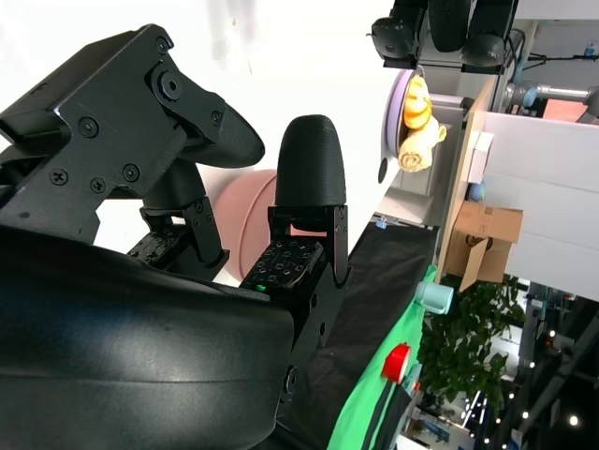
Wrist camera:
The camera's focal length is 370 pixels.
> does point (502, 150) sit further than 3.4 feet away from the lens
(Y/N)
Y
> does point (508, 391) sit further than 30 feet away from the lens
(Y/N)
N
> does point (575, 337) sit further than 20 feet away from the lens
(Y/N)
N
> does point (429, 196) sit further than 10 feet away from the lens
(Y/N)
N
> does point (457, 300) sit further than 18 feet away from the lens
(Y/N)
N
